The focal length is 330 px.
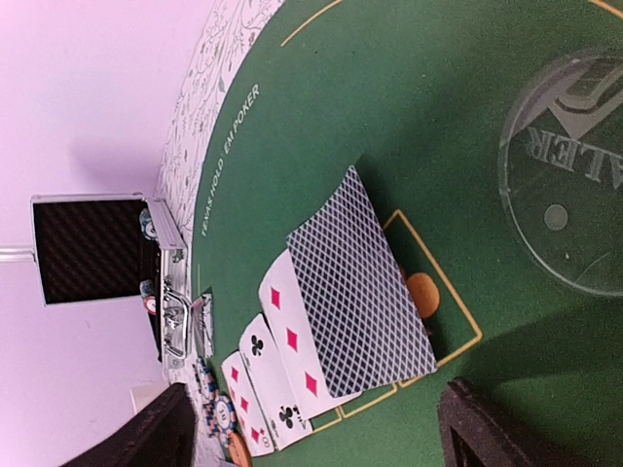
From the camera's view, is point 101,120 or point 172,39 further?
point 101,120

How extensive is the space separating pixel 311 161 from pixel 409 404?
0.397 feet

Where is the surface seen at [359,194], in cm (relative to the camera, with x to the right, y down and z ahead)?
(1.8, -1.5, 12.9)

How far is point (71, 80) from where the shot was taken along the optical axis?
1.189ft

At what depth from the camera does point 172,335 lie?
0.41m

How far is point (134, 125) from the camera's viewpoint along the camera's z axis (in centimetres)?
48.8

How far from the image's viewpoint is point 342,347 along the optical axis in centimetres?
13.7

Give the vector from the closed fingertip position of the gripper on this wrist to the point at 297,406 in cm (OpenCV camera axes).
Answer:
(-1.1, 4.9, 8.2)

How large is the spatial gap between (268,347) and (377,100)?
0.16 metres

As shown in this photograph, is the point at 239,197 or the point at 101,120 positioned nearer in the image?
the point at 239,197

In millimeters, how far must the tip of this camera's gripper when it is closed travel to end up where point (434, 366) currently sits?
40

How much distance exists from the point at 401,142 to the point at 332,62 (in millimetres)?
65

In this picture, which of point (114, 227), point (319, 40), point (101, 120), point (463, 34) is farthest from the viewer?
point (114, 227)

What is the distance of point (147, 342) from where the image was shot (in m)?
0.75

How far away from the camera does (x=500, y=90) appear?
0.08 metres

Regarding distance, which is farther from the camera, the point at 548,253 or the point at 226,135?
the point at 226,135

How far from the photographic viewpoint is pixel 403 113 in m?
0.12

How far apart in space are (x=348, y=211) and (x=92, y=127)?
1.721 ft

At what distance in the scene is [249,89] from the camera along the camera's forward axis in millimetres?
232

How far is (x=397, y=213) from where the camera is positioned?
0.12 meters

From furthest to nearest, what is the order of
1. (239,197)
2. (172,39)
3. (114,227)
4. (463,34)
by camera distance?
(114,227), (172,39), (239,197), (463,34)

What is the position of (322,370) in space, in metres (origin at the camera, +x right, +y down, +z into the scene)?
(0.004, 0.062, 0.141)

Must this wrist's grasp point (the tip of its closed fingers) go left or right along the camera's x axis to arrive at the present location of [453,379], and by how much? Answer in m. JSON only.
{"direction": "right", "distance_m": 0.045}

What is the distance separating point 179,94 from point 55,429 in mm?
788

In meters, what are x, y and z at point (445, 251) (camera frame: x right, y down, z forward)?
(0.043, 0.006, 0.102)

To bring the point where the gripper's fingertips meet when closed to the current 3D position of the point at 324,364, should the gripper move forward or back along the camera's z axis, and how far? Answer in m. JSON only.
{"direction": "forward", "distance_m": 0.048}

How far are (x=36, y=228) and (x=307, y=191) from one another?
51.1cm
